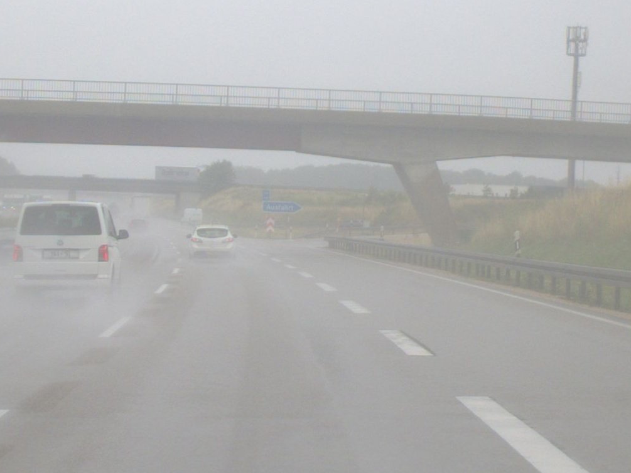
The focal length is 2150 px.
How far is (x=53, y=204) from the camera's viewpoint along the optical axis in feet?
127

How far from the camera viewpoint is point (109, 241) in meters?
38.8

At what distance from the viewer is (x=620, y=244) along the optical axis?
216 feet

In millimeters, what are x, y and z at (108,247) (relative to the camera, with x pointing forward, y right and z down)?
(38784, -3721, 194)

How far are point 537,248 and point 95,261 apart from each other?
16471mm

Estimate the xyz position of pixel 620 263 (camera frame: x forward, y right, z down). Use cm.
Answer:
(6205, 879, 76)

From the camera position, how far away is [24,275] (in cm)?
3864

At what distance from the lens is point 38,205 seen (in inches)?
1534

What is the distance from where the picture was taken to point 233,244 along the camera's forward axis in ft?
262

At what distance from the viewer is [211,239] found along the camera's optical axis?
79820 millimetres

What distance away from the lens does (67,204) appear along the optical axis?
127 ft

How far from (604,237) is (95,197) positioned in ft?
111

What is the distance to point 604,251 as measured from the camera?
2675 inches

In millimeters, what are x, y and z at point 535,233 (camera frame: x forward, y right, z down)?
(52534, 5357, -61)
